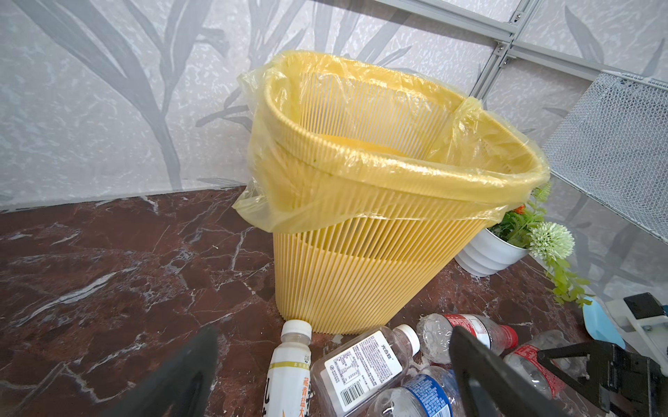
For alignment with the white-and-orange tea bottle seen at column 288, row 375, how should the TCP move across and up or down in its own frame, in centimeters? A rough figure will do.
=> Left by 5 centimeters; down by 19 centimeters
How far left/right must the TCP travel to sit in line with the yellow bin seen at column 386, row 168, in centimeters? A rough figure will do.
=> Right by 3 centimeters
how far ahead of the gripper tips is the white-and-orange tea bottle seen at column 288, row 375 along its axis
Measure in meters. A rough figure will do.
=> 0.09 meters
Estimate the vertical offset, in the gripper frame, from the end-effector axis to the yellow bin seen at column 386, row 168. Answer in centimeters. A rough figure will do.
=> Up by 4 centimeters
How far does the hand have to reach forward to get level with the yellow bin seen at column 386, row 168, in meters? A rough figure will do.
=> 0.08 meters
